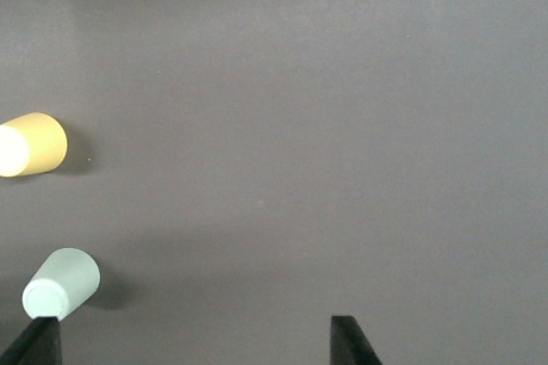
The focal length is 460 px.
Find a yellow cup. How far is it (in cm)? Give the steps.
Location: (29, 144)
Edge pixels: (16, 118), (30, 173)
Size in the image = sqrt((30 - 16)^2 + (173 - 118)^2) = 57 px
Real size: about 6.6 cm
Depth = focal length * real size / size in the image = 460 * 6.6 / 57 = 53.3 cm
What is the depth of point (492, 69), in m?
0.540
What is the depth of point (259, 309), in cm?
60.8
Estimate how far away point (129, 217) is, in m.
0.597
